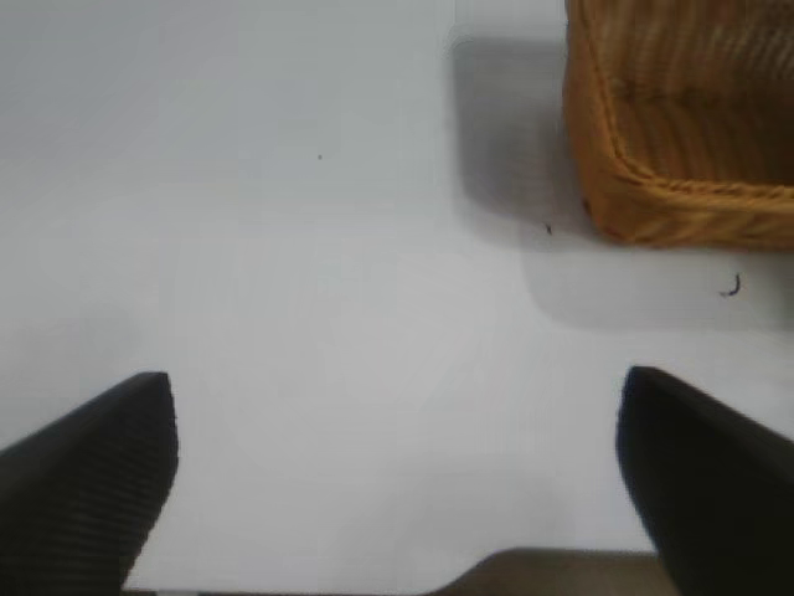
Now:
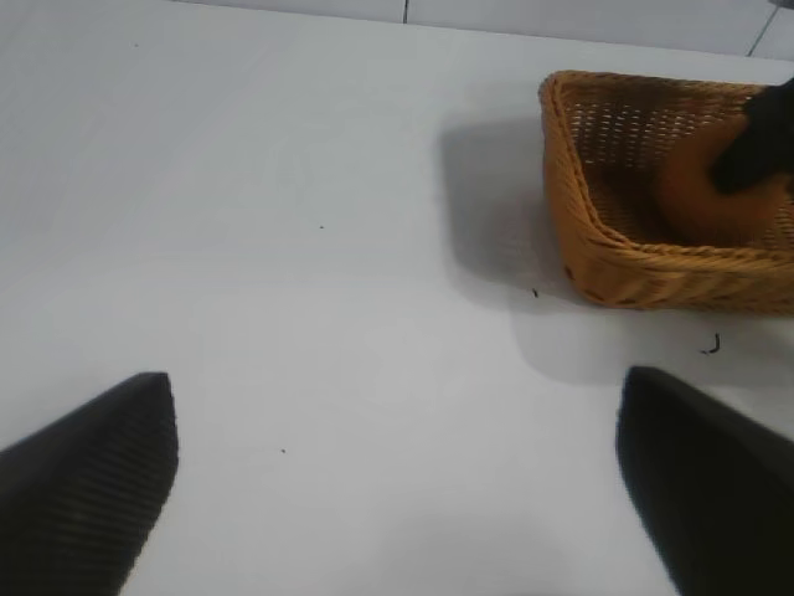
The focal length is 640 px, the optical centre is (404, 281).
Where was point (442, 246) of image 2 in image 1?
[450, 175]
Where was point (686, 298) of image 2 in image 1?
[711, 238]
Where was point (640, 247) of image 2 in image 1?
[668, 184]
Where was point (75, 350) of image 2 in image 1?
[60, 285]
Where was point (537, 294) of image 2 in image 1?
[551, 231]
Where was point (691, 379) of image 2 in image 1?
[709, 322]
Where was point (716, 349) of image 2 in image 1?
[736, 291]
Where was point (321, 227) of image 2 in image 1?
[321, 153]
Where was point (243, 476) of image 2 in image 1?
[239, 419]
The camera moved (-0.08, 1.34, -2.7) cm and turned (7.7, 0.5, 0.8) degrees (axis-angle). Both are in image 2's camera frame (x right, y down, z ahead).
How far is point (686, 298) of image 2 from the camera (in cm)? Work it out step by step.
In image 1: (711, 238)
Lens distortion: small
Corrected for the turn = (711, 238) rotated by (-7.7, -0.5, -0.8) degrees = (704, 320)
Shift in y = 320 − 298 = 22 px
Pixels from centre = 320 − 281 = 39 px
Depth = (focal length × move down − pixels from centre × move ahead) ÷ shift = (640 × 1.34 − 39 × (-2.7)) ÷ 22 = (857.6 − (-105.3)) ÷ 22 = 962.9 ÷ 22 = 43.8 cm
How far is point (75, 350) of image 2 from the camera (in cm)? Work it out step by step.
In image 1: (60, 285)
Lens distortion: small
Corrected for the turn = (60, 285) rotated by (-7.7, -0.5, -0.8) degrees = (50, 377)
Shift in y = 377 − 350 = 27 px
Pixels from centre = 377 − 281 = 96 px
Depth = (focal length × move down − pixels from centre × move ahead) ÷ shift = (640 × 1.34 − 96 × (-2.7)) ÷ 27 = (857.6 − (-259.2)) ÷ 27 = 1116.8 ÷ 27 = 41.4 cm
